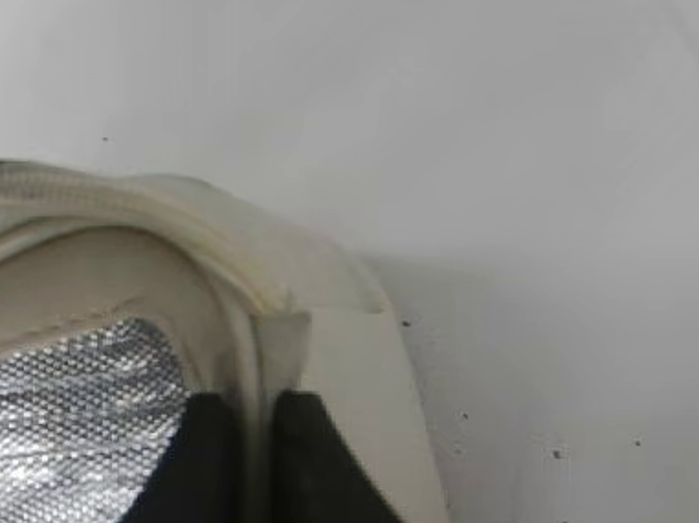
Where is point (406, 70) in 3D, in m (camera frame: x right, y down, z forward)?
(0.017, -0.057, 0.272)

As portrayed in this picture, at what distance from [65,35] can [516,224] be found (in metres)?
0.15

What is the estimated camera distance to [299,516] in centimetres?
8.8

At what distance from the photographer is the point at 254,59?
27.7 cm

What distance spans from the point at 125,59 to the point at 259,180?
0.06 m

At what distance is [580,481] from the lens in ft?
0.83

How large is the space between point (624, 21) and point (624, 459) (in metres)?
0.12

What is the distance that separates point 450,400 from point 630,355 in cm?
5.0

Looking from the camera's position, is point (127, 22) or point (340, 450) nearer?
point (340, 450)

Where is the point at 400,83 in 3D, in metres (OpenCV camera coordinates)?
(0.015, -0.053, 0.272)

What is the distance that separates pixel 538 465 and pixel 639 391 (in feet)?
0.11

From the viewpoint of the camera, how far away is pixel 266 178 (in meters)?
0.27

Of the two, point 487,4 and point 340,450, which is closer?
point 340,450

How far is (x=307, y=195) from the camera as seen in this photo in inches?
10.66

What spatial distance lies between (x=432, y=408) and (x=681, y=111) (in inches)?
4.25

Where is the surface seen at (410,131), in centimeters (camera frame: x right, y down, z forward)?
(1.8, -3.8, 27.0)

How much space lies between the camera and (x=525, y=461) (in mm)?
255

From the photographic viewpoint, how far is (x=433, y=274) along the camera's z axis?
26.4 centimetres

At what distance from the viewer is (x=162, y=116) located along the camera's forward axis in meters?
0.28

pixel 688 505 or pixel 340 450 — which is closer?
pixel 340 450

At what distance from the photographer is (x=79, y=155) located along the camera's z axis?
0.28 metres
